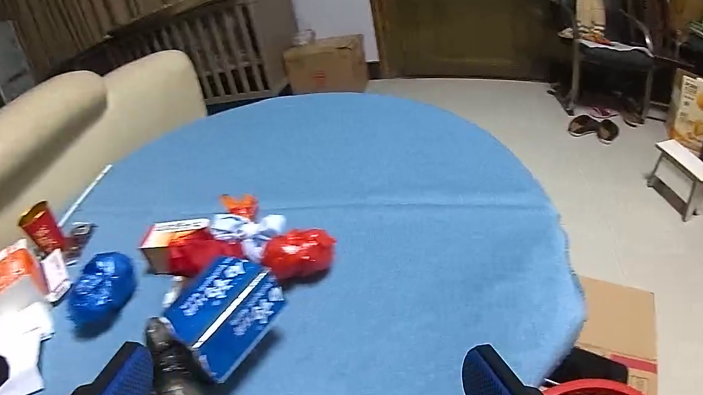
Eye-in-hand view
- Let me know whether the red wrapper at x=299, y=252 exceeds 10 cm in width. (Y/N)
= N
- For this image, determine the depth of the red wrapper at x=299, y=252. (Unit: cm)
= 36.3
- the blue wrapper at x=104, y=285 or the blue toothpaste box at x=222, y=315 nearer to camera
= blue toothpaste box
